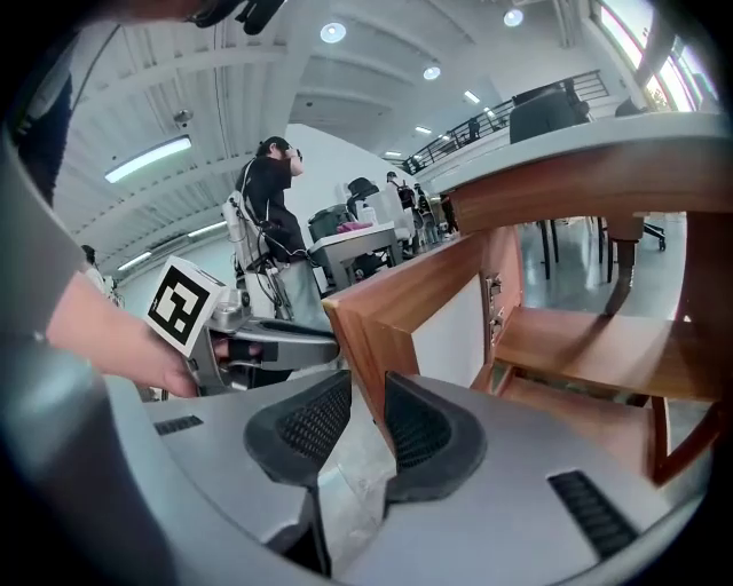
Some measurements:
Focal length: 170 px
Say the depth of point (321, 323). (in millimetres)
approximately 976 millimetres

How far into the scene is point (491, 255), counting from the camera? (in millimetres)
approximately 293 millimetres

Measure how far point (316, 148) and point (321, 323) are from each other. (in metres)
approximately 4.054 metres

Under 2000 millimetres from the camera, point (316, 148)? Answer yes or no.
no

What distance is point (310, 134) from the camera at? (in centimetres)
approximately 311.7 centimetres

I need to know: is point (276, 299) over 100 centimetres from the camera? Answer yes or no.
no

